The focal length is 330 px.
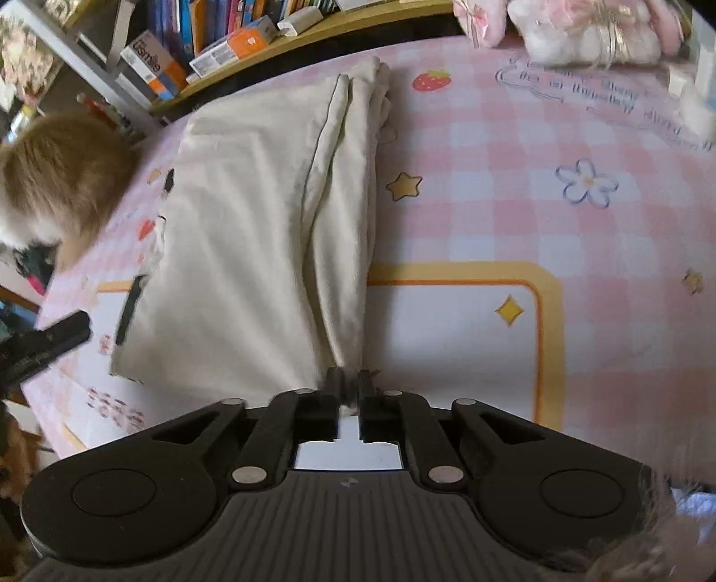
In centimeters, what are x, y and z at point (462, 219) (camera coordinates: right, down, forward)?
(7.1, -4.8, 19.1)

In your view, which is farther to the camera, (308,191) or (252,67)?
(252,67)

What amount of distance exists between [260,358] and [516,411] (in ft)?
0.452

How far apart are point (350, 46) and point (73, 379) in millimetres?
571

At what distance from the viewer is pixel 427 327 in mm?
174

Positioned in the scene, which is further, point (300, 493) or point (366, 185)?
point (366, 185)

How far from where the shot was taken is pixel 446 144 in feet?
0.720

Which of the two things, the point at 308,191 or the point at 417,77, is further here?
the point at 417,77

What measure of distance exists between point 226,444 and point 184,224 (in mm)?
250

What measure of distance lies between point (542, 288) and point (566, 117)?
0.501 ft

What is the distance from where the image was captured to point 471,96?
0.231 meters

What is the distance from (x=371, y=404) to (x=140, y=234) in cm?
38.9

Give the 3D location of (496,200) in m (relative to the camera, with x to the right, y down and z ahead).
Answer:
(0.093, -0.060, 0.186)

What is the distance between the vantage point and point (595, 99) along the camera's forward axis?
18.3 cm

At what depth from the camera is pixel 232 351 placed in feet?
0.642

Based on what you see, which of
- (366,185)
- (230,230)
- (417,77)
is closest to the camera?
(366,185)

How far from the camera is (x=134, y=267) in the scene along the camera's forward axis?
1.088ft

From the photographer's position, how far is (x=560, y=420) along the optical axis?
0.419ft

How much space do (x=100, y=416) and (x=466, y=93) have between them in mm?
468

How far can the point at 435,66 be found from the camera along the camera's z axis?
268 millimetres

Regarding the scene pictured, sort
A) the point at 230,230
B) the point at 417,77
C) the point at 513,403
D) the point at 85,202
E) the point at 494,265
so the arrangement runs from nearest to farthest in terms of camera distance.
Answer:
the point at 513,403 < the point at 494,265 < the point at 230,230 < the point at 417,77 < the point at 85,202

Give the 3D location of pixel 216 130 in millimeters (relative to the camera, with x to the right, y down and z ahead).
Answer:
(-138, -178, 305)

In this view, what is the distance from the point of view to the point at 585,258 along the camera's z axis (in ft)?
0.494
